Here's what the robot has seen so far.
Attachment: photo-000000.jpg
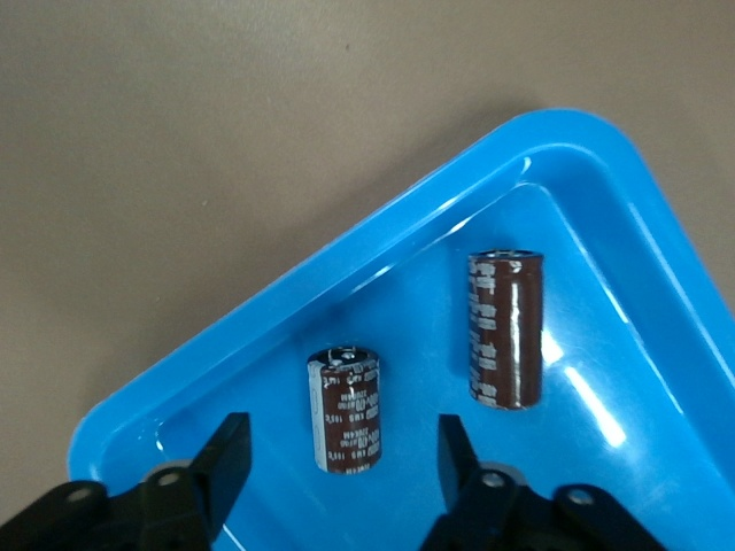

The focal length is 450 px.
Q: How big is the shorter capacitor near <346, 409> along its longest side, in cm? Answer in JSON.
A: {"result_cm": 5.1}
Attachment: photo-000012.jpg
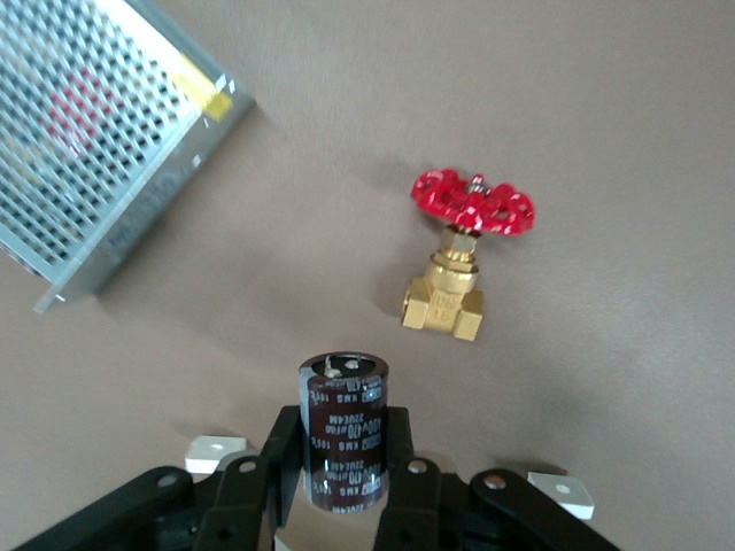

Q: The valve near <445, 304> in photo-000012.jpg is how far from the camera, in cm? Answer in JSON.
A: {"result_cm": 20.0}
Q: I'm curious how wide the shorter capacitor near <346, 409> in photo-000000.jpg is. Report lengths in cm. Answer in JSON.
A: {"result_cm": 2.8}
